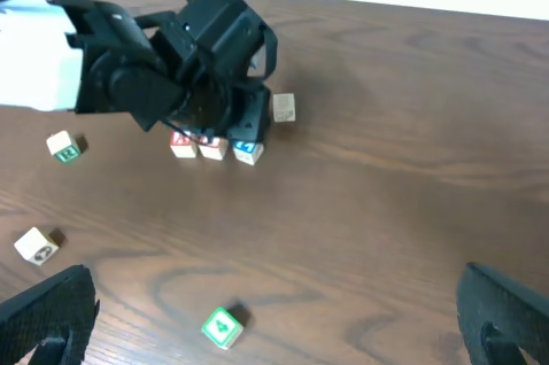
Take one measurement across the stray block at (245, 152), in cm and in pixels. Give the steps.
Real size ~ 3.8 cm
Opposite edges: (234, 151), (261, 154)
Size in pixels = sqrt((261 - 234)**2 + (154 - 151)**2) = 27 px
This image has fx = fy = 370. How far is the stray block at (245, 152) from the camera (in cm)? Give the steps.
Depth = focal length * real size / size in pixels = 370 * 3.8 / 27 = 52.1 cm
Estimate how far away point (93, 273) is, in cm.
45.9
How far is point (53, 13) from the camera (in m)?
0.24
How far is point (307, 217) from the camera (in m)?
0.47
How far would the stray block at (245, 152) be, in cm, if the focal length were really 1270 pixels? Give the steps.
Depth = focal length * real size / size in pixels = 1270 * 3.8 / 27 = 178.7 cm
